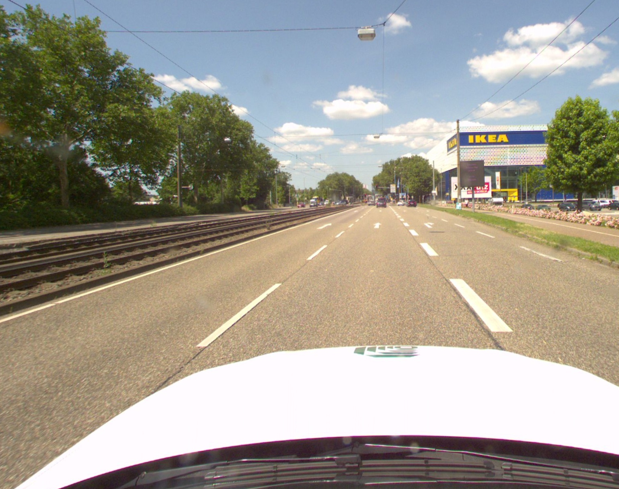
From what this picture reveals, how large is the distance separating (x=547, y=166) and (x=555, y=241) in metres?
16.0

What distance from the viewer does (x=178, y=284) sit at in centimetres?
811

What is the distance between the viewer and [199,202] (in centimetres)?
5961

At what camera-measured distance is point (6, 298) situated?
7542mm

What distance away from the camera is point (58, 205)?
37177 millimetres

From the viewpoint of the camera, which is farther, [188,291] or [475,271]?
[475,271]

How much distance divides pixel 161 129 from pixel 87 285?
2884 centimetres

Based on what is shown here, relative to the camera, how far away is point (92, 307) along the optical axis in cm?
665

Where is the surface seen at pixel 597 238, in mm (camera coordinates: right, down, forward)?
(9892, -133, 11966)

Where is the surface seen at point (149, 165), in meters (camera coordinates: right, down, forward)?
(-15.90, -8.17, 43.14)

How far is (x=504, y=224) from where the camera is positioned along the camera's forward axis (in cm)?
1889

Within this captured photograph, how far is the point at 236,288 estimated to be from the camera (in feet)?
23.9

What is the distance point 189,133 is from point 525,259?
51.4m

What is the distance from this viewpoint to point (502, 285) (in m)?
6.44

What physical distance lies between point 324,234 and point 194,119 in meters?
41.8

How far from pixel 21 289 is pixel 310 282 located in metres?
5.30

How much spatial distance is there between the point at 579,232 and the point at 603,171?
35.4 feet

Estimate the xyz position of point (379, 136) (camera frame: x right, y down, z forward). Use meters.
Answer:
(7.78, -11.55, 40.83)

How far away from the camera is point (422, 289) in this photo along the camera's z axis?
6.42 m

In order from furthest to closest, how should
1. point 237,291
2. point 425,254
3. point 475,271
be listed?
1. point 425,254
2. point 475,271
3. point 237,291

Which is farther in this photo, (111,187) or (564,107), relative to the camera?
(111,187)

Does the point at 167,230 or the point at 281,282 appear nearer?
the point at 281,282

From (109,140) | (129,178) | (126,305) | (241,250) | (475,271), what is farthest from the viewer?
(129,178)
